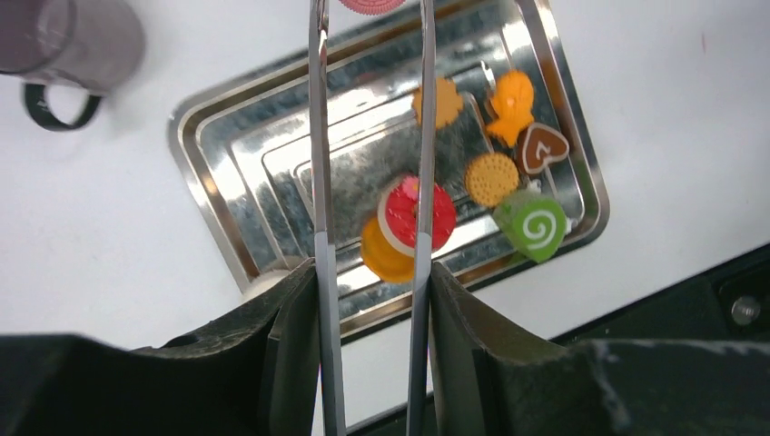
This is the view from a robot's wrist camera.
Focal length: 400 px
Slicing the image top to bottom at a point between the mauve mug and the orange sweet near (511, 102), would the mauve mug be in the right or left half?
Left.
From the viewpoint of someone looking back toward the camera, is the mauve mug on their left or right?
Right.
